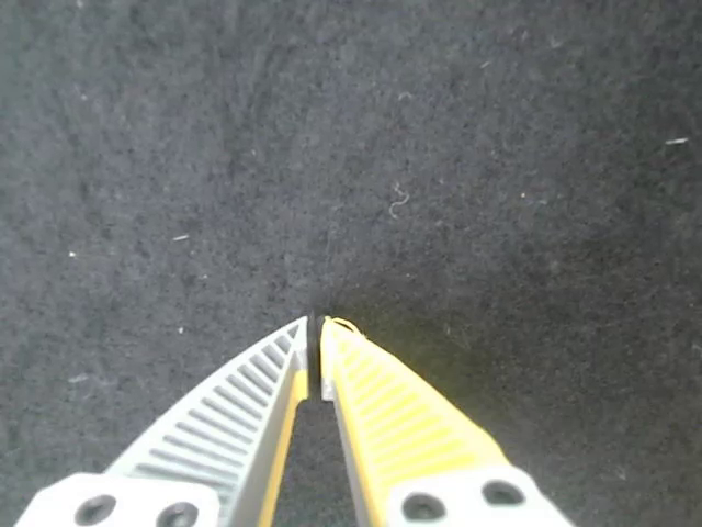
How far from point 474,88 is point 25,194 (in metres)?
0.106

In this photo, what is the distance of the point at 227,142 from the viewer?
0.371ft

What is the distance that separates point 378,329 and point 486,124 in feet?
0.179

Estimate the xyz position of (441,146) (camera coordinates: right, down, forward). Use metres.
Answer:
(0.023, -0.025, 0.112)

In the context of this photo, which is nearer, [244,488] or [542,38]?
[244,488]

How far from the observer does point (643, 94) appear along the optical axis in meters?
0.108

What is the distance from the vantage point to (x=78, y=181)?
117 millimetres

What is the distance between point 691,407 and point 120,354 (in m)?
0.149

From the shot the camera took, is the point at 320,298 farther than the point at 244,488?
Yes

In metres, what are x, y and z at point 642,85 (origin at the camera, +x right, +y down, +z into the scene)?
(0.065, -0.037, 0.107)

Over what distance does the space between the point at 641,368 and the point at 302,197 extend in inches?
3.76

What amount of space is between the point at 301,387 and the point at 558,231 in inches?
2.75

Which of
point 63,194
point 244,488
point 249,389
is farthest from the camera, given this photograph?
point 63,194

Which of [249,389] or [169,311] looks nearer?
[249,389]

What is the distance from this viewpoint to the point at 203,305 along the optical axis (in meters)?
0.125

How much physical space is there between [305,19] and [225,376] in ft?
0.249

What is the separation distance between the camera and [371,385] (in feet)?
0.327

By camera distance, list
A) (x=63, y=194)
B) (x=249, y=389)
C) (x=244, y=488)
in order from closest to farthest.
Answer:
1. (x=244, y=488)
2. (x=249, y=389)
3. (x=63, y=194)

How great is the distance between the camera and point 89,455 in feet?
0.453

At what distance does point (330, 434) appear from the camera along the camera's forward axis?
0.438 feet

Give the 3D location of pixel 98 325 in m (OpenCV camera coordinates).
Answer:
(-0.061, 0.017, 0.127)

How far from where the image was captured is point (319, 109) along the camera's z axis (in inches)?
4.35

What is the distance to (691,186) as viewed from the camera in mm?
113
